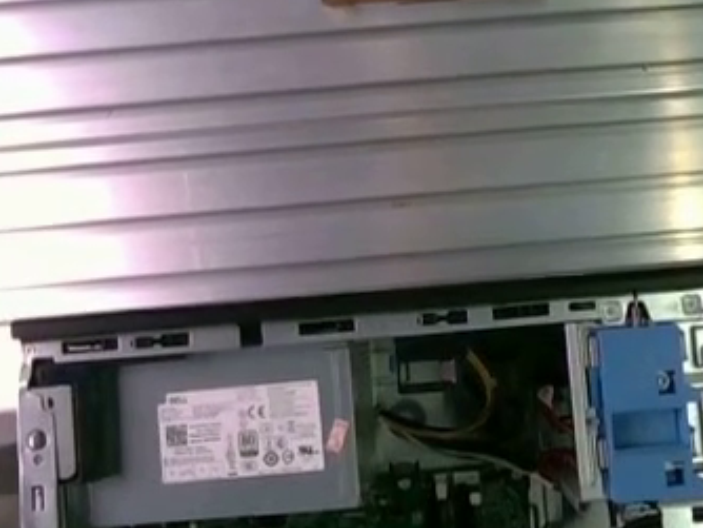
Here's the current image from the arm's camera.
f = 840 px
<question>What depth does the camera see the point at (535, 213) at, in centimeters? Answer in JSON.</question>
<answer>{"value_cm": 56.3}</answer>
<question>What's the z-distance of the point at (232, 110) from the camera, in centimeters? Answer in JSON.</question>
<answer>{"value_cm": 59.1}</answer>
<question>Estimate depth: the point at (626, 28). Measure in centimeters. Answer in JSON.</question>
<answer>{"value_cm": 56.7}</answer>
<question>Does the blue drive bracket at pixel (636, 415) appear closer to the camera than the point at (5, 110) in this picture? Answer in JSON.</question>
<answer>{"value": true}</answer>
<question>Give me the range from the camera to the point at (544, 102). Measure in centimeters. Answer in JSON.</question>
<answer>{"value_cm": 57.0}</answer>
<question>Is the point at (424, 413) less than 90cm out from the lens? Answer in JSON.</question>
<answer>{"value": true}</answer>
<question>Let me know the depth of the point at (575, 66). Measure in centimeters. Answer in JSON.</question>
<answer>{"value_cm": 56.9}</answer>
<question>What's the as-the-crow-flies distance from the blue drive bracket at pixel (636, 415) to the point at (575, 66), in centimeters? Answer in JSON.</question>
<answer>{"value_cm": 28.2}</answer>
